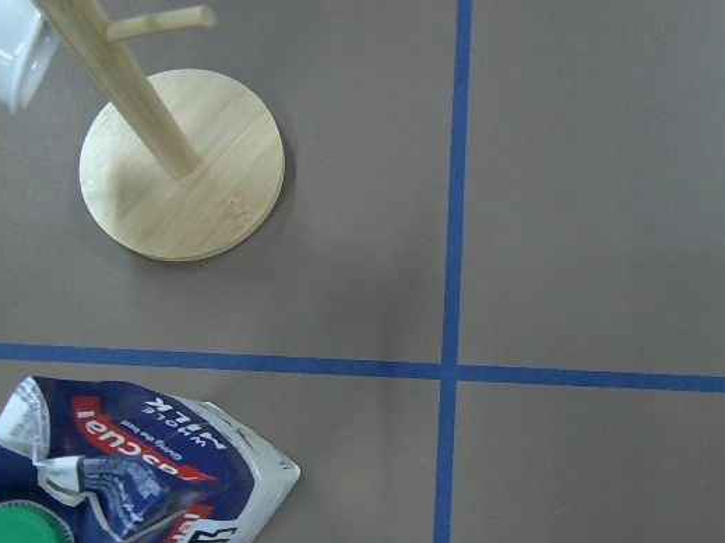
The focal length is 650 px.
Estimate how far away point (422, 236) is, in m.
0.416
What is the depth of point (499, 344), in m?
0.406
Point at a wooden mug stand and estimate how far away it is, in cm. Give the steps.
Pixel: (183, 154)
Opposite edges: (87, 137), (255, 95)
Size in pixels = sqrt((255 - 87)^2 + (137 - 95)^2) = 173 px
True size ≈ 11.0 cm
Depth = focal length * true size / size in pixels = 650 * 11.0 / 173 = 41.3 cm
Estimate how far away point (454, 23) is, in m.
0.443
